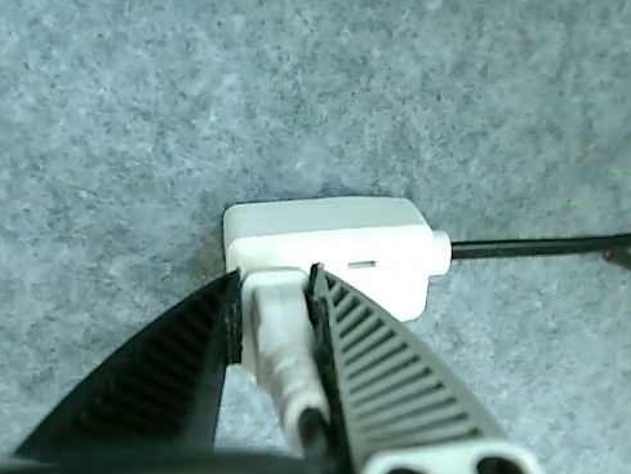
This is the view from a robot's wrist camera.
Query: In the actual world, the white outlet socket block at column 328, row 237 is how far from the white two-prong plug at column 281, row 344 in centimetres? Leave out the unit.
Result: 3.3
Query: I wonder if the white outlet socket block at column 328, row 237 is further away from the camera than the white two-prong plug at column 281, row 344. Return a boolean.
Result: True
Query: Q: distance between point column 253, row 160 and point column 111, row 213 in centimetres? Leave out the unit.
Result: 3.5
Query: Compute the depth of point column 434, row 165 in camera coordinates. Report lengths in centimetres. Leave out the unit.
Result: 14.3
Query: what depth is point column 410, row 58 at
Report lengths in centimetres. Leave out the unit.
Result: 13.0
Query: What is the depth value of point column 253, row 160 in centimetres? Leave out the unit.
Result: 13.3
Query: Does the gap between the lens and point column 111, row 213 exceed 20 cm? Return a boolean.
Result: False
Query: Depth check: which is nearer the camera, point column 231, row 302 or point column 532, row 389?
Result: point column 231, row 302
